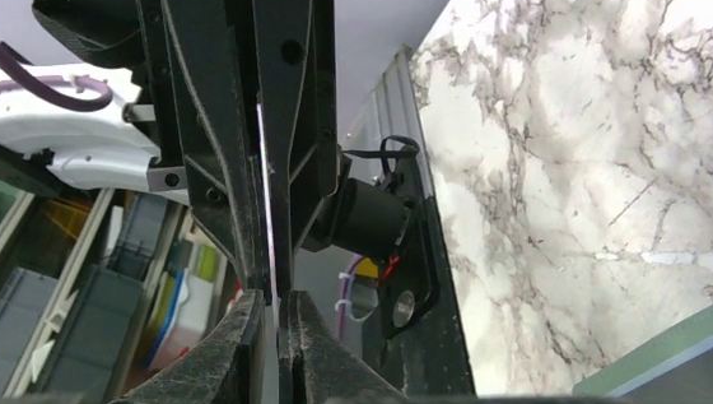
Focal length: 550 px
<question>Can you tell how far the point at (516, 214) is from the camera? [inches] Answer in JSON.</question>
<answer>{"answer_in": 14.8}</answer>
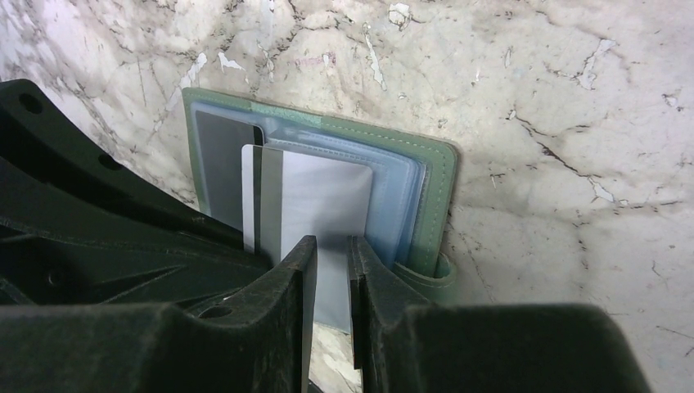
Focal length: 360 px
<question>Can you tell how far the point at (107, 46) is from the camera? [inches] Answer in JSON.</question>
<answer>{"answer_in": 9.9}</answer>
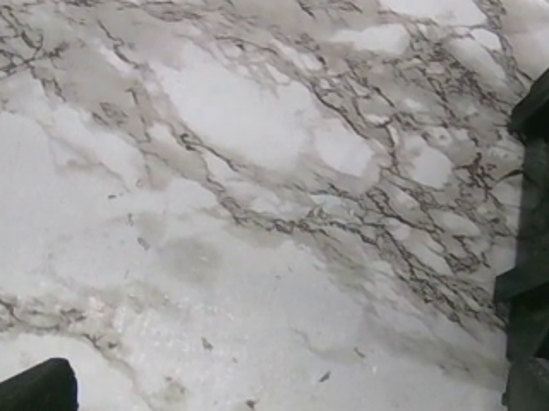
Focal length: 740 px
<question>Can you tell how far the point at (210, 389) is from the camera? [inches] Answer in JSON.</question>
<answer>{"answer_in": 12.9}</answer>
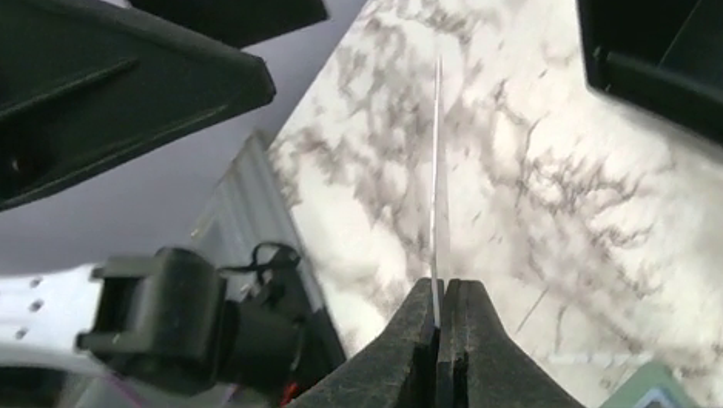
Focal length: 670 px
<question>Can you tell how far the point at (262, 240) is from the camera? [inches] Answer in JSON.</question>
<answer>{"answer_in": 25.7}</answer>
